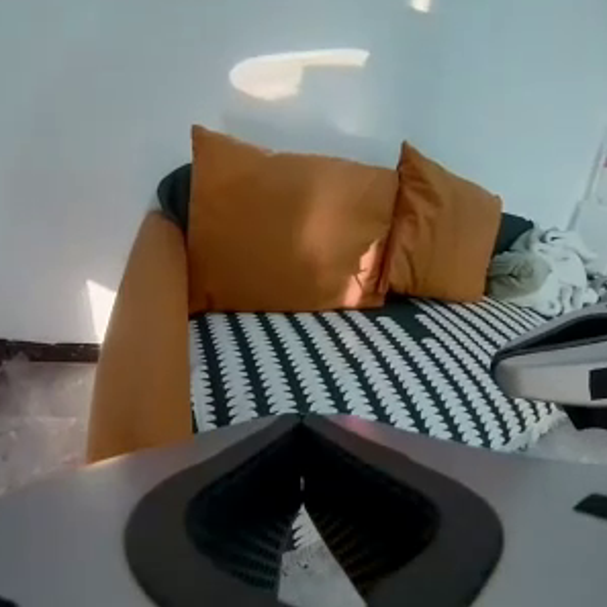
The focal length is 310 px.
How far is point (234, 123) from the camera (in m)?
0.618
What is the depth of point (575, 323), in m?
0.162
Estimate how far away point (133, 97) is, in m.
0.514
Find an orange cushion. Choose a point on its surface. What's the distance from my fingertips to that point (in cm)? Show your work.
Where the fingertips would meet: pixel (314, 406), depth ≈ 11.0 cm
Orange cushion: pixel (285, 234), depth ≈ 59.1 cm
Forward = object depth − fingertip depth = 59.1 − 11.0 = 48.1 cm
Right of the fingertips ≈ -2.4 cm
Down from the fingertips ≈ -11.3 cm
Straight-line distance = √(forward² + right² + down²) = √(48.1² + (-2.4)² + (-11.3)²) = 49.5 cm
